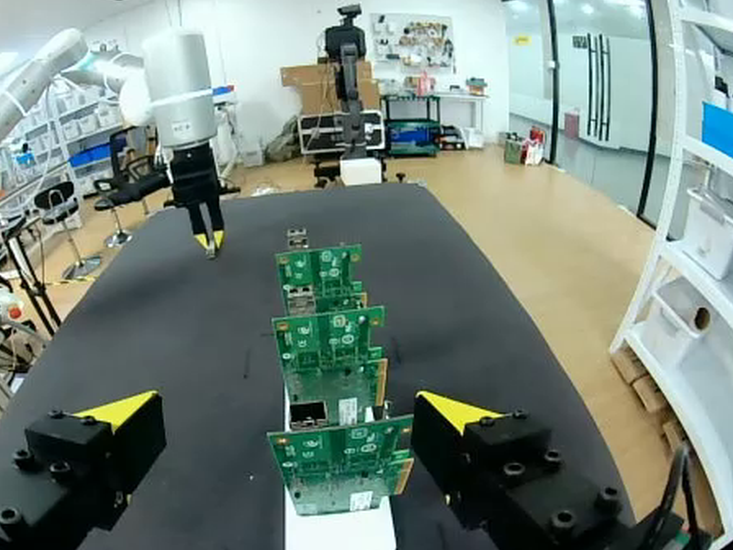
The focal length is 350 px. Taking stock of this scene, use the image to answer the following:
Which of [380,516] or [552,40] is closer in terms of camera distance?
[380,516]

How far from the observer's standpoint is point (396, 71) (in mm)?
3667

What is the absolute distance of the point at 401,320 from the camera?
413 millimetres

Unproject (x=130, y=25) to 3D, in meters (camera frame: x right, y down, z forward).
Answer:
(-2.719, -3.185, 2.679)

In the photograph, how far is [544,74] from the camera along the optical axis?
3.350 m

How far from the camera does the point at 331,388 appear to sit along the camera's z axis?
23.4 cm

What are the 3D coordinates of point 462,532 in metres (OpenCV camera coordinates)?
(0.083, 0.190, 0.201)

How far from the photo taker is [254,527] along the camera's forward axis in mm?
201

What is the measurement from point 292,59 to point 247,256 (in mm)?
3789

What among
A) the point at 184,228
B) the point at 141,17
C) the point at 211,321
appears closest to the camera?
the point at 211,321

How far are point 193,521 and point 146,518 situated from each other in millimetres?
44

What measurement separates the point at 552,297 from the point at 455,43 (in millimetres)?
3569

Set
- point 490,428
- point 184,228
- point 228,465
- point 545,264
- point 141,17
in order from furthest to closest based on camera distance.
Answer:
point 141,17 > point 545,264 > point 184,228 > point 228,465 > point 490,428

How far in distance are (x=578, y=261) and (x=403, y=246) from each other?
1894 millimetres

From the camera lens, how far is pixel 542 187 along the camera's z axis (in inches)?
118.15

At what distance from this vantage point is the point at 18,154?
6.265 ft

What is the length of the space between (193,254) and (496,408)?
0.531 m

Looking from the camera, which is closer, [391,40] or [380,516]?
[380,516]

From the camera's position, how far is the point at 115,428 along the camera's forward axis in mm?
64

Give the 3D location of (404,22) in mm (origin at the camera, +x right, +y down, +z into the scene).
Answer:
(622, -3021, 3354)

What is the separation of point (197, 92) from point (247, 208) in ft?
1.119

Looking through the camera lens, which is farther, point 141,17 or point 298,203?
point 141,17

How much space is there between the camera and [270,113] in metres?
3.628
